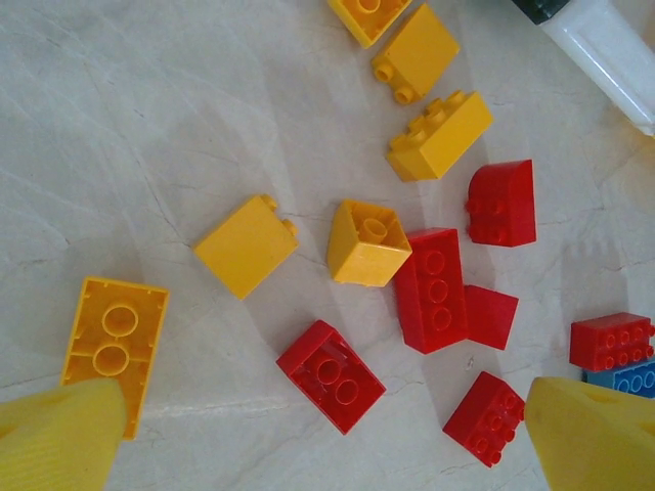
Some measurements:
If the robot picked up the small red lego at 501,188, it would carry it to the red two-stud lego at 323,367 by moving it to the left in the frame.
the light blue block at 636,378 is the destination; in depth from the camera, the red two-stud lego at 323,367 goes farther
Which way the red two-stud lego at 323,367 moves to reach the light blue block at 636,378, left or right in the image: right.
